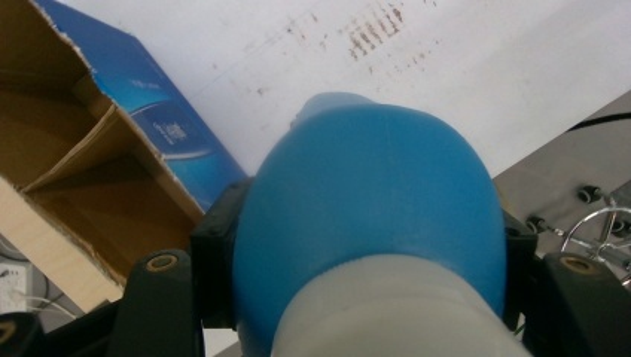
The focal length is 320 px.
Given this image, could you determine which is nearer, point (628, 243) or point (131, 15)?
point (131, 15)

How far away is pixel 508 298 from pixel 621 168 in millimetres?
1387

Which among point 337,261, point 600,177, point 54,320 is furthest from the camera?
point 54,320

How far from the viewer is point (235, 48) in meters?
0.365

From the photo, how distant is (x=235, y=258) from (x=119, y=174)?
1.057 feet

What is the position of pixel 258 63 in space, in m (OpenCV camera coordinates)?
(-0.066, -0.133, 0.371)

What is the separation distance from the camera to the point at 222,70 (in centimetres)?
37.0

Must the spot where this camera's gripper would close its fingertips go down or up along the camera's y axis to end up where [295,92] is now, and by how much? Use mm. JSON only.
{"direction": "up", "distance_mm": 109}

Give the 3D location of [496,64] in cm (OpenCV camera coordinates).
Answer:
(21.6, -13.7, 38.4)

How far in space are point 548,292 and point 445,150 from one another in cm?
3.7

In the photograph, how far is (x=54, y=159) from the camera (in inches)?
10.95

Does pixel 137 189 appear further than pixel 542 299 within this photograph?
Yes

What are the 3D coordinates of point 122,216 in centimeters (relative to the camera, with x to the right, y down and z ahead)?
(-18.3, 3.5, 30.5)

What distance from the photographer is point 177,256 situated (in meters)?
0.076

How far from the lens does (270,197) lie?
0.252ft

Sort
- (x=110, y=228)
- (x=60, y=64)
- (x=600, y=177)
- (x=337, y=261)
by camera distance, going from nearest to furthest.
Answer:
(x=337, y=261)
(x=110, y=228)
(x=60, y=64)
(x=600, y=177)

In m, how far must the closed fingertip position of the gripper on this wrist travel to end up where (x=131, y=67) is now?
0.266

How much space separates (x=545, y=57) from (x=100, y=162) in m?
0.508

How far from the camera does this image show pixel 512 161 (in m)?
0.415

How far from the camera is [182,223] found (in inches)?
15.28

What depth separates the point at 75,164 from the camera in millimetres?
253

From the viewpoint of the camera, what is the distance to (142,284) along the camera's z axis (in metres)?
0.065

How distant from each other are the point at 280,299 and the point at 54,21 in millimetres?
261

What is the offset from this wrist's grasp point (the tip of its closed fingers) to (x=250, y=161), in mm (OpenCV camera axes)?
(-89, -29, 284)

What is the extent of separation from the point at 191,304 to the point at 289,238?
0.023 m

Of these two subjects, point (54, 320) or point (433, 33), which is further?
point (54, 320)

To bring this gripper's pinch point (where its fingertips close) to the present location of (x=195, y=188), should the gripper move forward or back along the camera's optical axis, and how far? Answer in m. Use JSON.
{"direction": "forward", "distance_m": 0.135}
